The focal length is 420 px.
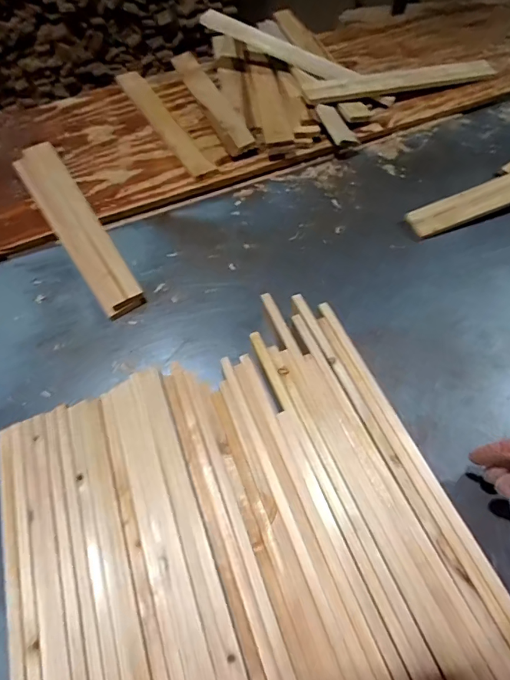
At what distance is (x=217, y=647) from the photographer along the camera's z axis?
44.1cm

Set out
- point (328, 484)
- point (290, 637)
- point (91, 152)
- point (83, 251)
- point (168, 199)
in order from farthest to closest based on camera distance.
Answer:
point (91, 152) > point (168, 199) > point (83, 251) > point (328, 484) > point (290, 637)

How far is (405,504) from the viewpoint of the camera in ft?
1.646

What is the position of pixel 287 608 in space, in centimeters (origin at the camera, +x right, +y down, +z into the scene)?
(3.5, 29.1, 45.5)

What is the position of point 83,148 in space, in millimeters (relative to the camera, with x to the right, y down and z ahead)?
(-408, -456, 1001)

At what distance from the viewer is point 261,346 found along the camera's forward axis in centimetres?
63.3

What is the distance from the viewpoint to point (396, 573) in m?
0.467

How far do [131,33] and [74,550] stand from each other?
2085mm

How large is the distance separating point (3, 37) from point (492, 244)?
195.7 cm

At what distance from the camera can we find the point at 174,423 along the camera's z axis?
22.65 inches

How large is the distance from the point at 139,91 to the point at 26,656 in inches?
45.54

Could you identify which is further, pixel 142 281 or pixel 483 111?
pixel 483 111

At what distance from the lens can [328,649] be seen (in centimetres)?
43.3

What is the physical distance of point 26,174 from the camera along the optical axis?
2.881 feet

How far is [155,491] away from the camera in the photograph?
0.529m

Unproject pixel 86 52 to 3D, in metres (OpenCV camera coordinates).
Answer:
(-0.728, -1.238, 1.810)

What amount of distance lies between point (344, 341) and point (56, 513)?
444 millimetres

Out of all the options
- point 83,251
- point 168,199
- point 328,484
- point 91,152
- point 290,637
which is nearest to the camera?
point 290,637

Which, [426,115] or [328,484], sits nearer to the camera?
[328,484]

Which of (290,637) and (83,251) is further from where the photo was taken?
(83,251)

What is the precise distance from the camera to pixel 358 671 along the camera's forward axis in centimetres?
42.1

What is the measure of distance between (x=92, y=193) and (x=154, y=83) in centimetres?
43.5

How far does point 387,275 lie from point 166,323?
0.401 m
